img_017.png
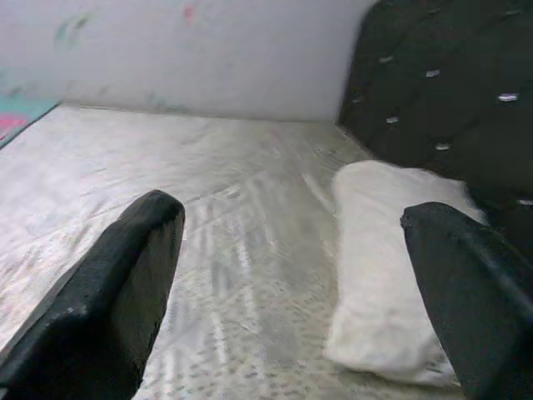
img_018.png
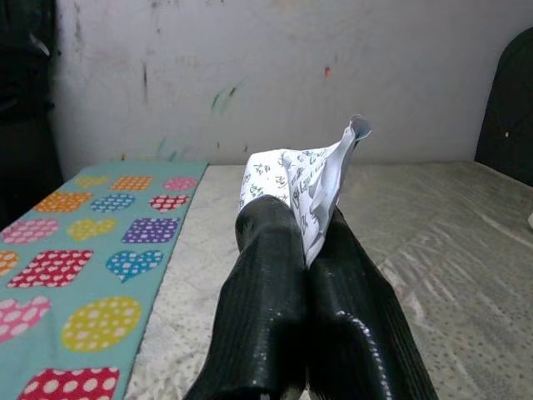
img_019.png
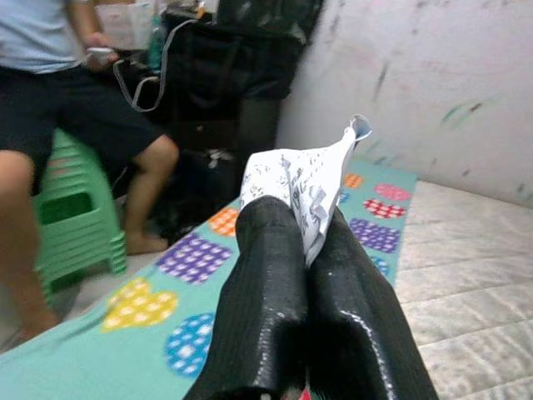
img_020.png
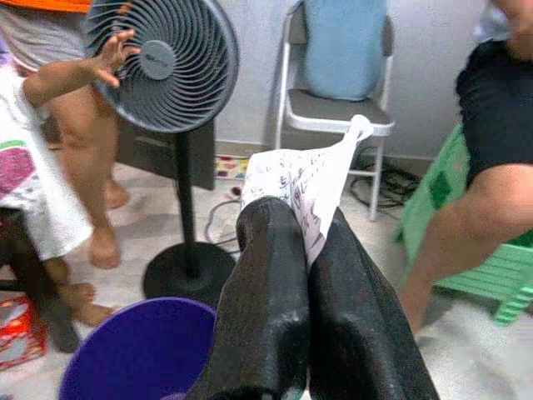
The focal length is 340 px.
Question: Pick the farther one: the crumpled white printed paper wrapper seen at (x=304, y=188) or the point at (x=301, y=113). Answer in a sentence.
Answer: It would be the point at (x=301, y=113).

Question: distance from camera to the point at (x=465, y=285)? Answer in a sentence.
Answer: It's about 35.6in away.

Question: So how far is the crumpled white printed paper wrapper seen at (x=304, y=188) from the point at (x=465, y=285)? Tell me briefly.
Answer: Looks like 39.5in.

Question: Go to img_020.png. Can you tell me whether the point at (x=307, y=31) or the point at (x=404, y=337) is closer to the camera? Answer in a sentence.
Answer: The closer one is the point at (x=404, y=337).

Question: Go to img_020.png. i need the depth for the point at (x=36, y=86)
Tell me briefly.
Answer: Somewhere near 22.3in.

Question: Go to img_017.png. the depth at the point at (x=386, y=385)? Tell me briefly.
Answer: About 20.7in from the camera.

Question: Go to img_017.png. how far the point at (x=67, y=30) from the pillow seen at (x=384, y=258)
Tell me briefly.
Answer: About 54.7in.

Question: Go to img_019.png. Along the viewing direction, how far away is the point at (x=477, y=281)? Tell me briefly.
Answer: 30.8in, roughly.

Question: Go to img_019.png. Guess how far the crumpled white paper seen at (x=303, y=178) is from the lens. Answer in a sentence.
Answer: It's 3.6in away.

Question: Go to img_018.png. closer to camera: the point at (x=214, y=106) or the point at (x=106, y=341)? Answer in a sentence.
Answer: I'd say the point at (x=106, y=341).

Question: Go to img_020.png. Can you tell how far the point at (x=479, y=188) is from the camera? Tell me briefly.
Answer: Roughly 23.9in.

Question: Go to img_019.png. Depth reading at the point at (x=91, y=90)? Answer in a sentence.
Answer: It's 40.0in away.

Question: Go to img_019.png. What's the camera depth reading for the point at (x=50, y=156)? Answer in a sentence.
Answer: The depth is 33.9in.

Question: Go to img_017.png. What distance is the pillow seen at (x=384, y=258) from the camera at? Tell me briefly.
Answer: 23.4in or so.

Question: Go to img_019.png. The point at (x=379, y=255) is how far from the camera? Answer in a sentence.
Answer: That's 32.5in.

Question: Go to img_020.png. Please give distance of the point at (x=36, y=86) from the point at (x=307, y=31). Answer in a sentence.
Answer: It comes to 37.3in.

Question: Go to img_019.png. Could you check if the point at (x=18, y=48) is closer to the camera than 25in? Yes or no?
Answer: no

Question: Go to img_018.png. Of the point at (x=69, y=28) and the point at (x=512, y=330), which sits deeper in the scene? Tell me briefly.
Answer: the point at (x=69, y=28)

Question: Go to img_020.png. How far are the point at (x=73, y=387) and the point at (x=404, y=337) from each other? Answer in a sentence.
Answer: That's roughly 24.2in.

